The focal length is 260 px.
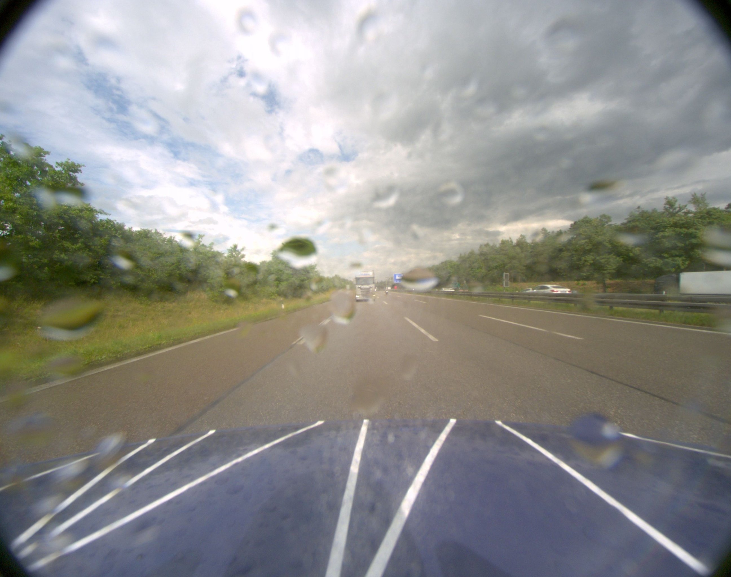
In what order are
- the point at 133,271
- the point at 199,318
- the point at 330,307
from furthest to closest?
the point at 330,307 → the point at 199,318 → the point at 133,271

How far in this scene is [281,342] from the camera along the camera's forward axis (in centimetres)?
834

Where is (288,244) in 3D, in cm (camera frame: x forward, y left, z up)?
(4288, 1307, 774)

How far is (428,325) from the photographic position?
1073cm

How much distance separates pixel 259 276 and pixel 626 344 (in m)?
34.4

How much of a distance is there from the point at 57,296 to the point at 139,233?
6928 millimetres

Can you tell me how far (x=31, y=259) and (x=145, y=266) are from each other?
4.93 meters

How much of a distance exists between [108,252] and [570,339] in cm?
2210

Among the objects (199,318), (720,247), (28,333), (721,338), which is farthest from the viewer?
(720,247)

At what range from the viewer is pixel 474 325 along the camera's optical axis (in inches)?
408

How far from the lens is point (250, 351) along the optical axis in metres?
7.25

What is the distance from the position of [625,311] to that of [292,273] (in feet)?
130

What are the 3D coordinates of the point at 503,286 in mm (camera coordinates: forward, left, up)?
(79849, -42575, 1363)

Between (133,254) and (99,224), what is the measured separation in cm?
285

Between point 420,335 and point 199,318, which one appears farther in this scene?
point 199,318

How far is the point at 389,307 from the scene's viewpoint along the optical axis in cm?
2148

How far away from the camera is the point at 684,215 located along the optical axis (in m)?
45.3

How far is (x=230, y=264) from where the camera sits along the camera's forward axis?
2647 cm

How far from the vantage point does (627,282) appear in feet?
179

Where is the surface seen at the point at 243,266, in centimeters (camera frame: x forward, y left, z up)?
(3017, 1450, 289)

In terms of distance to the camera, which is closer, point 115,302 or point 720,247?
point 115,302

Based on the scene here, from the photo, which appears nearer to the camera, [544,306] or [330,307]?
[544,306]

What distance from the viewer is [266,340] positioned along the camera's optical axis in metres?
8.77
